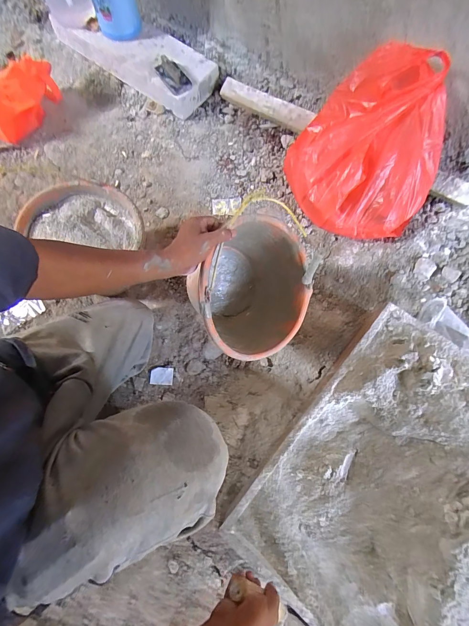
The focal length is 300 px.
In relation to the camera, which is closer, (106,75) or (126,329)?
(126,329)

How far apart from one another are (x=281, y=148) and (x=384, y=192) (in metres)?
0.406

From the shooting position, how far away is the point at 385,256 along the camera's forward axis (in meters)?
0.816

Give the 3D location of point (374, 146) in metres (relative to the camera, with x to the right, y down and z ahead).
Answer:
(0.361, -0.430, 0.772)

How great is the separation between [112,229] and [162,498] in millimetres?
627

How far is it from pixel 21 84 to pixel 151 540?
1374mm

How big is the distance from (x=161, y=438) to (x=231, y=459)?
47.9 centimetres

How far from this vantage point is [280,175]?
3.106ft

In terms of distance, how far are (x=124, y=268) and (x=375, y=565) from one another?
2.470 feet

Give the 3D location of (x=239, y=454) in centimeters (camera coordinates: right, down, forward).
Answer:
(1.1, 34.0, 71.9)

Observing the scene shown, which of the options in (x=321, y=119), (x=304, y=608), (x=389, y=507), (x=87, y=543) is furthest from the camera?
(x=321, y=119)

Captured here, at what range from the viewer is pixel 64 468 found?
1.079 ft

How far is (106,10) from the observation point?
3.521 ft

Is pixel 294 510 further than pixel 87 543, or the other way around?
pixel 294 510

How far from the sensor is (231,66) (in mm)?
1146

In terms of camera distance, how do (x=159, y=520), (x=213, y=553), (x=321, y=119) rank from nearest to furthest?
1. (x=159, y=520)
2. (x=213, y=553)
3. (x=321, y=119)

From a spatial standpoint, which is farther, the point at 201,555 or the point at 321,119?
the point at 321,119

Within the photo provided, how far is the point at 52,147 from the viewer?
1056mm

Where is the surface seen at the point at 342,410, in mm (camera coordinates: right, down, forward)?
(242, 218, 672)

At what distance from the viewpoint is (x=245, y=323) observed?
2.419 ft

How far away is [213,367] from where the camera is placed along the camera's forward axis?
2.590ft

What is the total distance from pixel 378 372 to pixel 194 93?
106.6 centimetres

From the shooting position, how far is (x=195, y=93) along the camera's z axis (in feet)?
3.398
